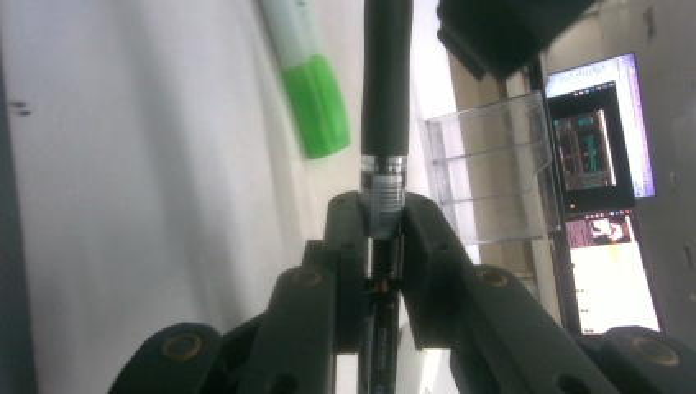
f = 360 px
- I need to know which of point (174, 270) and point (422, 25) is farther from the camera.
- Point (422, 25) is further away.
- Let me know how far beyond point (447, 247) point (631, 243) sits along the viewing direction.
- Roughly 1461 mm.
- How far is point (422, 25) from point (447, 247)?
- It comes to 367 mm.
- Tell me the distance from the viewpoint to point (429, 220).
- The depth is 90 mm.
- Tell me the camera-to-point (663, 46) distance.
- 1986 mm, roughly.
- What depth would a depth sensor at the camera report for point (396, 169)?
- Point (396, 169) sits about 93 mm away.
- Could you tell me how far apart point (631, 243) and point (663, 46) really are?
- Looks like 1261 mm.
